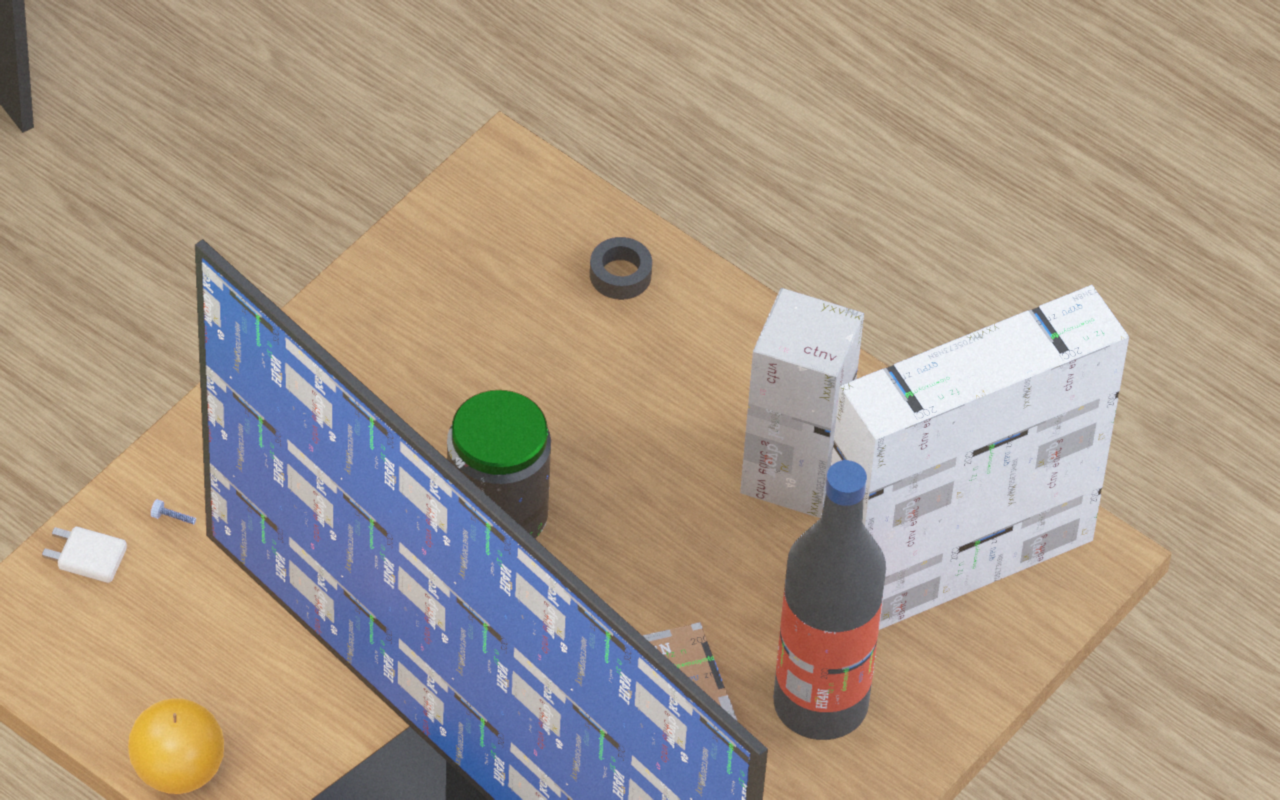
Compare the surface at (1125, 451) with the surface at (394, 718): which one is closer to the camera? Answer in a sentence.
Looking at the surface at (1125, 451) and the surface at (394, 718), the camera sits closer to the surface at (394, 718).
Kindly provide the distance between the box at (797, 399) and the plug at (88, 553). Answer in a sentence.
The segment joining the box at (797, 399) and the plug at (88, 553) has a length of 0.58 metres.
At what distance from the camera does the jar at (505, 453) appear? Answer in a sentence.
The camera is separated from the jar at (505, 453) by 4.43 metres.
